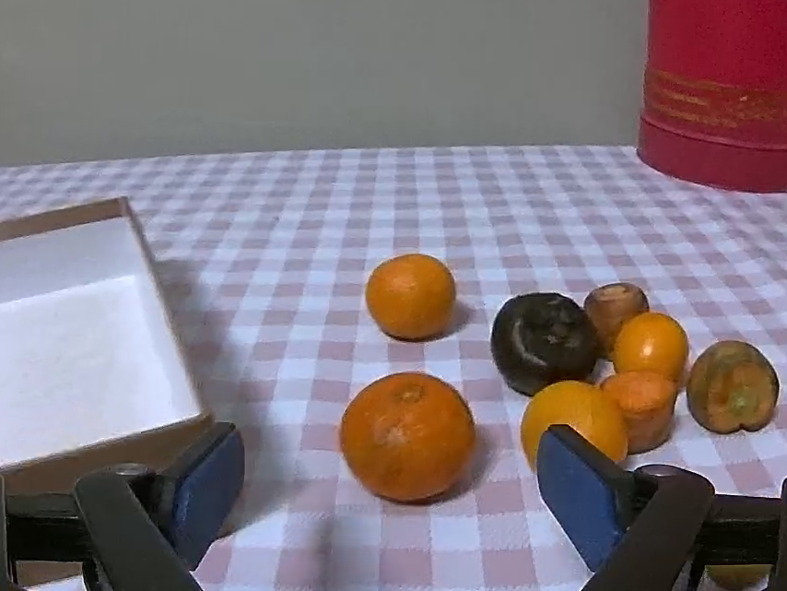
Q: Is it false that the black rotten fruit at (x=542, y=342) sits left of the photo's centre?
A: Yes.
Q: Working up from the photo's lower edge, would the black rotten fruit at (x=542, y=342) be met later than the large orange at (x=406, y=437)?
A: Yes.
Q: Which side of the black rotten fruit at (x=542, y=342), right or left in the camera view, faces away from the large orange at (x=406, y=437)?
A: Right.
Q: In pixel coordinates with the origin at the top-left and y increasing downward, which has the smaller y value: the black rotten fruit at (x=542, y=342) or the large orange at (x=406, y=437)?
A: The black rotten fruit.
